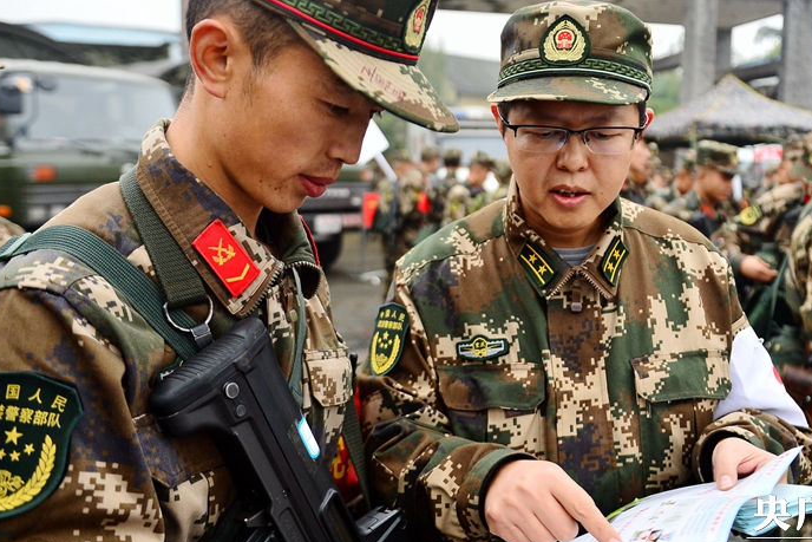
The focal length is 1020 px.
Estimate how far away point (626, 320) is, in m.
1.317
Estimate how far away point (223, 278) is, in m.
0.979
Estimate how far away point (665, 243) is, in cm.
139.0
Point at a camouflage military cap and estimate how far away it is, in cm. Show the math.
Position in the image: (575, 54)
Edge pixels: (502, 54), (649, 54)
Size in the image = 649 - 502 = 147 px
Actual size ≈ 18.7 cm
Distance from the camera = focal length × actual size / size in the image = 1020 × 18.7 / 147 = 129.8 cm
